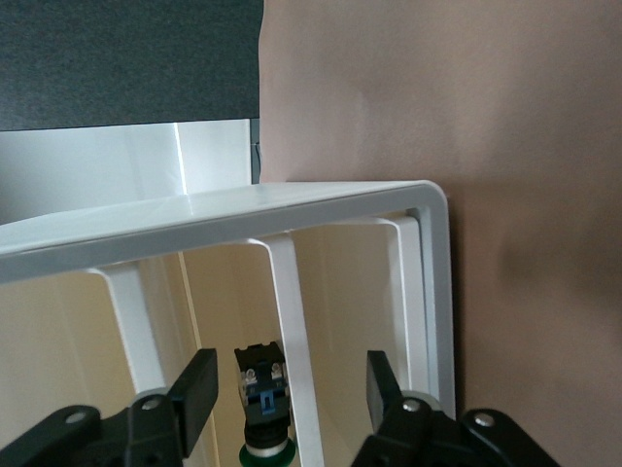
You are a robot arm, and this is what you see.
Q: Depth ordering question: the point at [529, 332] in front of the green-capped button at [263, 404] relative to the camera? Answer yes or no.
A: yes
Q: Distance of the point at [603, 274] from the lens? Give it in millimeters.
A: 130
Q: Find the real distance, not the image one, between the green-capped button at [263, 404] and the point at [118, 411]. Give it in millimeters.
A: 108
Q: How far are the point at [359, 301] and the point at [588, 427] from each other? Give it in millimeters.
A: 140
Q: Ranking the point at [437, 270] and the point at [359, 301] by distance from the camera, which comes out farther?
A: point at [359, 301]
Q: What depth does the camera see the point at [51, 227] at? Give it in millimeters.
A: 205
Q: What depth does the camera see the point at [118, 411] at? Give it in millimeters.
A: 260
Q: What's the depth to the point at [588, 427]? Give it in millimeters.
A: 144
